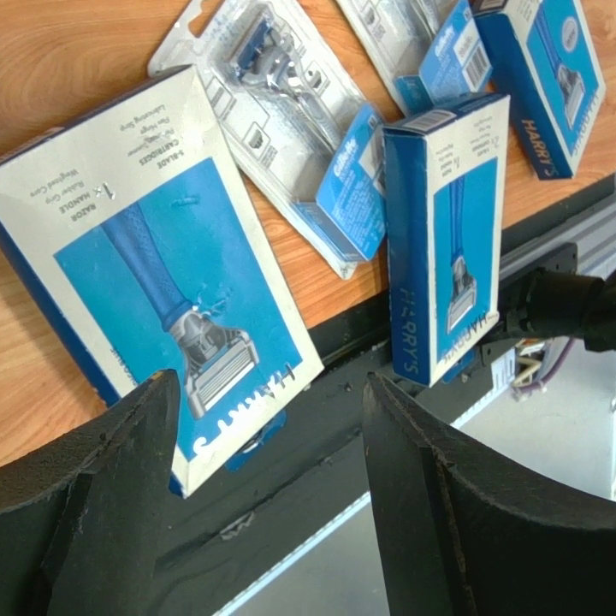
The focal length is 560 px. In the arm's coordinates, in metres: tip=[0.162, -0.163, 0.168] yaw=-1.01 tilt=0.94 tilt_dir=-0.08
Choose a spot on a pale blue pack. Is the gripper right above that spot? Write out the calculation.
Pale blue pack: at (534, 31)
Going straight down, the gripper lands at: (90, 316)
Offset right in the picture ≈ 0.361 m
Offset up in the picture ≈ 0.191 m
Picture right, in the arm's axes = (cos(yaw), sin(yaw)) = (cos(-1.01), sin(-1.01)) = (0.532, -0.847)
Picture up, in the arm's axes = (-sin(yaw), cos(yaw)) = (0.847, 0.532)
Move = offset right * picture right + offset up * picture up = 0.361 * (0.532, -0.847) + 0.191 * (0.847, 0.532) = (0.354, -0.204) m
Goal = tip + move = (0.162, -0.163) + (0.354, -0.204) = (0.516, -0.367) m
Distance to move = sqrt(0.354^2 + (-0.204)^2) = 0.409 m
Lined up (within 0.02 m)? 0.409 >= 0.02, so no
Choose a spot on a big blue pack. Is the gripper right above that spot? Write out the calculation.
Big blue pack: at (112, 204)
Going straight down, the gripper lands at: (90, 316)
Offset right in the picture ≈ 0.011 m
Offset up in the picture ≈ 0.049 m
Picture right, in the arm's axes = (cos(yaw), sin(yaw)) = (cos(-1.01), sin(-1.01)) = (0.532, -0.847)
Picture up, in the arm's axes = (-sin(yaw), cos(yaw)) = (0.847, 0.532)
Move = offset right * picture right + offset up * picture up = 0.011 * (0.532, -0.847) + 0.049 * (0.847, 0.532) = (0.047, 0.017) m
Goal = tip + move = (0.162, -0.163) + (0.047, 0.017) = (0.209, -0.146) m
Distance to move = sqrt(0.047^2 + 0.017^2) = 0.050 m
Lined up (within 0.02 m)? 0.050 >= 0.02, so no
